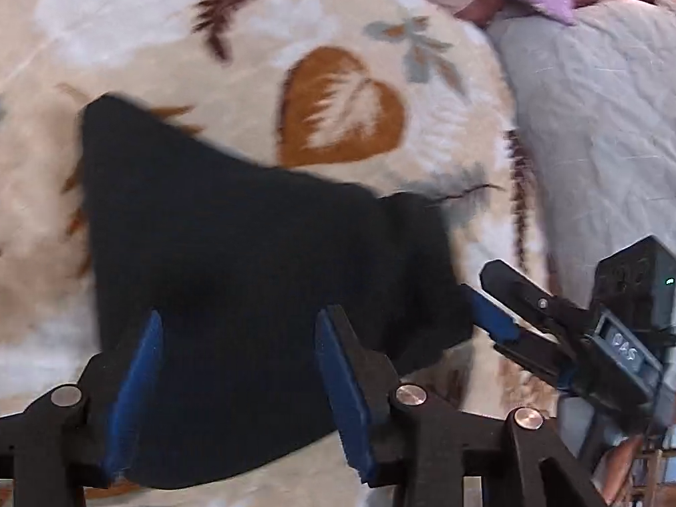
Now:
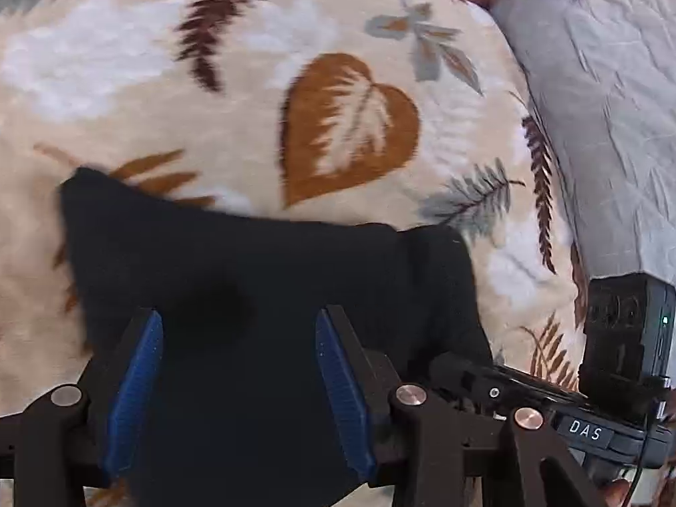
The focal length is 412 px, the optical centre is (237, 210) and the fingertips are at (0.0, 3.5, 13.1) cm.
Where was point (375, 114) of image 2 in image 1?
[366, 104]
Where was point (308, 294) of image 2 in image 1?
[297, 251]
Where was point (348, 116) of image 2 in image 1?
[341, 101]
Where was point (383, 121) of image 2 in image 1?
[374, 111]
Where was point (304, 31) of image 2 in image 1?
[308, 24]
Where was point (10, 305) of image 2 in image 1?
[15, 223]
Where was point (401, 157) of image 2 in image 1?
[388, 145]
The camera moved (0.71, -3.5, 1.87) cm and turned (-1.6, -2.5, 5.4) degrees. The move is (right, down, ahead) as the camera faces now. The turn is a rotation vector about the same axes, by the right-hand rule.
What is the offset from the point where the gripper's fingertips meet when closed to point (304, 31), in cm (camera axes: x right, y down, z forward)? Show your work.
Match in image 1: (308, 24)
Lens distortion: too large to triangulate
Estimated depth ≈ 30.9 cm
Right of the camera ≈ 5.4 cm
Down from the camera ≈ -14.5 cm
Offset = (right, down, depth) − fingertips = (5.4, -14.5, 30.9) − (0.0, 3.5, 13.1) = (5.4, -18.0, 17.8) cm
Between the fingers? no
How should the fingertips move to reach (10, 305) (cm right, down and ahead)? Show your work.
Match in image 1: (15, 223)
Lens distortion: too large to triangulate
Estimated depth ≈ 17.5 cm
Right of the camera ≈ -11.1 cm
Down from the camera ≈ 4.6 cm
Offset = (right, down, depth) − fingertips = (-11.1, 4.6, 17.5) − (0.0, 3.5, 13.1) = (-11.1, 1.1, 4.4) cm
Between the fingers? no
